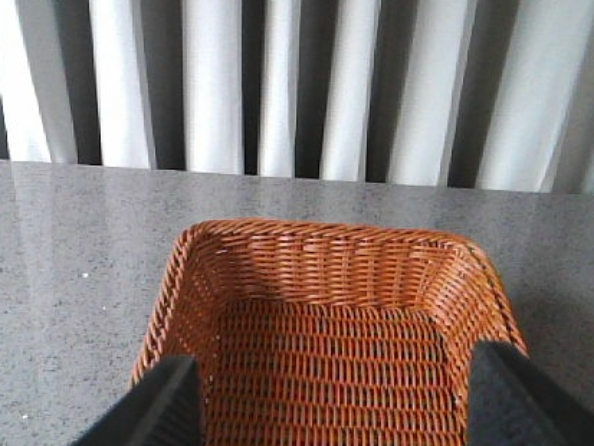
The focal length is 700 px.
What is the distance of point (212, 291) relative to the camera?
1.798ft

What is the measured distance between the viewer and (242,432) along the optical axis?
0.451m

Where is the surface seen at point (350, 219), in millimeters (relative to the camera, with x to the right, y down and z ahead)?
(54, -4, 710)

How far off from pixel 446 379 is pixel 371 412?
2.60 inches

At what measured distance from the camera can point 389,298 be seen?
0.567 metres

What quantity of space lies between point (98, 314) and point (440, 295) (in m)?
0.267

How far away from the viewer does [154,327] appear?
44.9 cm

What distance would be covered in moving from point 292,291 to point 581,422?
484 millimetres

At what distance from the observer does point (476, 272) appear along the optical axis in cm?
52.8

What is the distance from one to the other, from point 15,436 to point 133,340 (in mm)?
106

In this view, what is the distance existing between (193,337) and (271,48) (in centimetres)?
32.8

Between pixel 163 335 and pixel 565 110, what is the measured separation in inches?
19.35

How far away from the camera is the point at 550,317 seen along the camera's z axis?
1.942ft

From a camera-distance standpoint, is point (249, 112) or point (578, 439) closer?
point (578, 439)

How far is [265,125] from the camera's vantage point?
2.446 ft

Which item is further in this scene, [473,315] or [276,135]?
[276,135]

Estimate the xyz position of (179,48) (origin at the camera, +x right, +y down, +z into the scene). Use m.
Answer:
(-0.122, -0.182, 0.746)

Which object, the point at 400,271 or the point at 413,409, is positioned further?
the point at 400,271

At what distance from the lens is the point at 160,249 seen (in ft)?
2.100

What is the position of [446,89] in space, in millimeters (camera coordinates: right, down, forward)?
(154, -137, 717)

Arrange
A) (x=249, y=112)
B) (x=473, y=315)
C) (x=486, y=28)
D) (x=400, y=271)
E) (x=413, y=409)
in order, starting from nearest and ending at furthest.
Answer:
(x=413, y=409) < (x=473, y=315) < (x=400, y=271) < (x=486, y=28) < (x=249, y=112)

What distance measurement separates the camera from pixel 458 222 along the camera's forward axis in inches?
28.47

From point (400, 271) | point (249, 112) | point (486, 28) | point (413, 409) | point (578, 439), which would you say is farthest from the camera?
point (249, 112)
